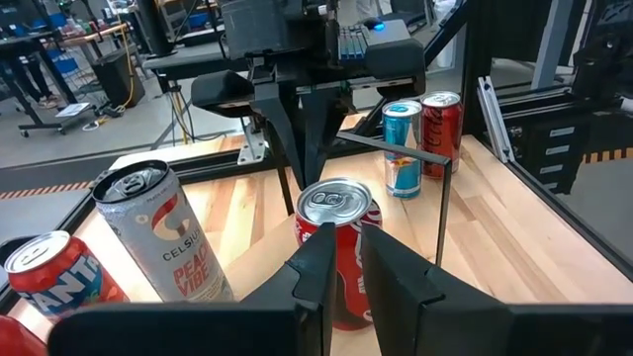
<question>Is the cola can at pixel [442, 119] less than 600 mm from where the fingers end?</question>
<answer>yes</answer>
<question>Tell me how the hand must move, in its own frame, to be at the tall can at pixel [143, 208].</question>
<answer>left 132 mm, down 38 mm, forward 104 mm</answer>
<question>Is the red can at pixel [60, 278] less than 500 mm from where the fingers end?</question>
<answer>yes</answer>
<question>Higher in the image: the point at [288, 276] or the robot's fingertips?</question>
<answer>the robot's fingertips</answer>
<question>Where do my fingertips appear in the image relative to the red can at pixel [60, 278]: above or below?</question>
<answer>above</answer>
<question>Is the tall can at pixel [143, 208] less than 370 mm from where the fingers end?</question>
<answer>yes</answer>
